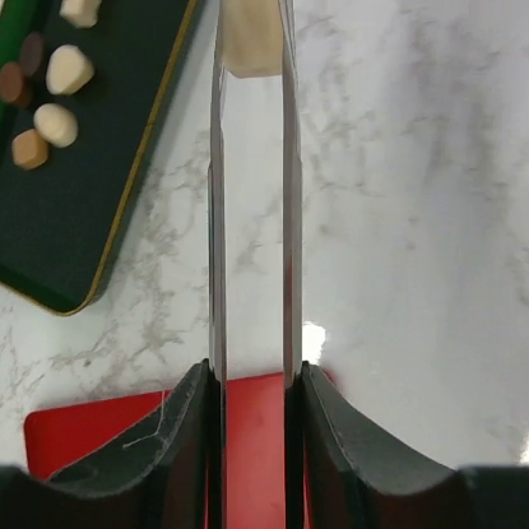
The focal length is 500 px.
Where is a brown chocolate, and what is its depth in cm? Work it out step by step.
Location: (14, 88)
Endpoints: (2, 66), (23, 107)
Apparent size = sqrt((23 - 2)^2 + (107 - 66)^2) = 46 px
Physical size ≈ 3.8 cm
Depth = focal length * physical size / apparent size = 500 * 3.8 / 46 = 41.3 cm
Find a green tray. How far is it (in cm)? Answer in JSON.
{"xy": [40, 230], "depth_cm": 39.5}
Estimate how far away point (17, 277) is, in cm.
39.3
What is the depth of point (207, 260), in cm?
33.6
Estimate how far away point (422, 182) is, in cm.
28.3
